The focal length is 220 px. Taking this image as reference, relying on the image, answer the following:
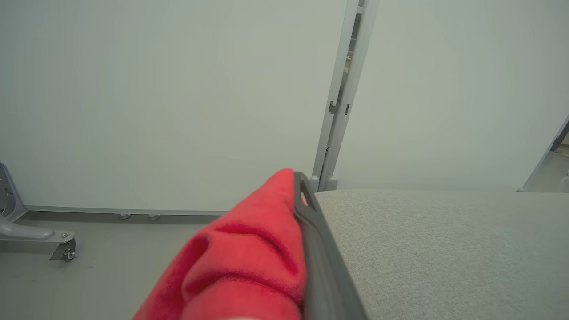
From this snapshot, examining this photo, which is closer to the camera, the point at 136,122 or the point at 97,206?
the point at 136,122

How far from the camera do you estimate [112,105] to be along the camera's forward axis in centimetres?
57.2

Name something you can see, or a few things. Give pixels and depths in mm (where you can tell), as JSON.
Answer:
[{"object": "red garment", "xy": [249, 258]}, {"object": "seat", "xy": [444, 249], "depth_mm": 331}]

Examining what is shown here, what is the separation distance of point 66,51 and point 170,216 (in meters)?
0.584

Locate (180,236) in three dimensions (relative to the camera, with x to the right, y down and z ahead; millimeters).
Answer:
(-355, 263, 740)

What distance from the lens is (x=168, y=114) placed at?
0.605 metres

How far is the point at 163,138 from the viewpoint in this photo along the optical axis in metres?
0.632

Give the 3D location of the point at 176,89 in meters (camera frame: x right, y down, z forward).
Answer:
(-0.289, -0.188, 0.580)

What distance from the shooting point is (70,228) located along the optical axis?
698 millimetres

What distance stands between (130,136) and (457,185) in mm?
1171

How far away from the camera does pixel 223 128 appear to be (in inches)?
25.39

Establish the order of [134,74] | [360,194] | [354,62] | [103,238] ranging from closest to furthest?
1. [360,194]
2. [134,74]
3. [354,62]
4. [103,238]

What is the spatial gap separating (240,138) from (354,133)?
14.44 inches

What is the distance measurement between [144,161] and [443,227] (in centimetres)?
76.3

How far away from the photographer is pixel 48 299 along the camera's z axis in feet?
1.622

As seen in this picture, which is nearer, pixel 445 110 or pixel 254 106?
pixel 254 106

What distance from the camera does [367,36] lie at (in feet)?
1.944

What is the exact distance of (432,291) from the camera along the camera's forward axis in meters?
0.264
